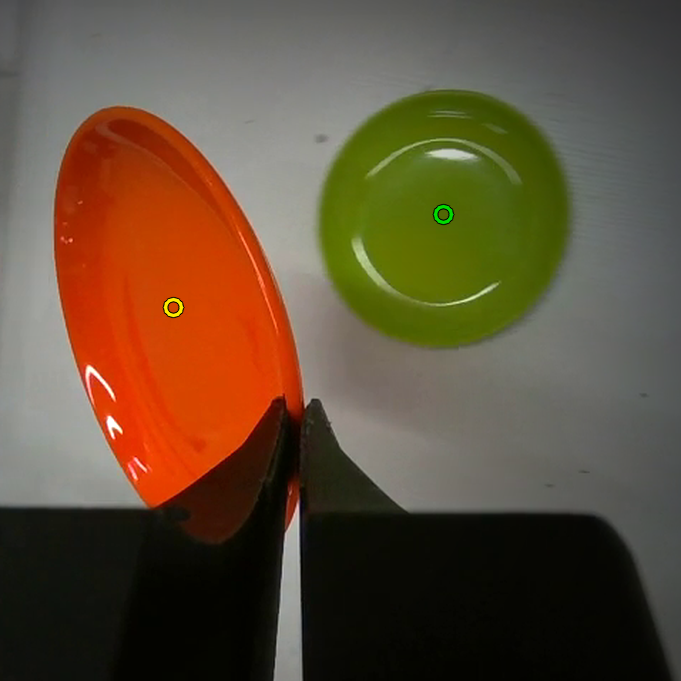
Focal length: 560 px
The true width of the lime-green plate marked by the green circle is 152 millimetres.
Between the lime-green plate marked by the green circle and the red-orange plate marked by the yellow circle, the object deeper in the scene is the lime-green plate.
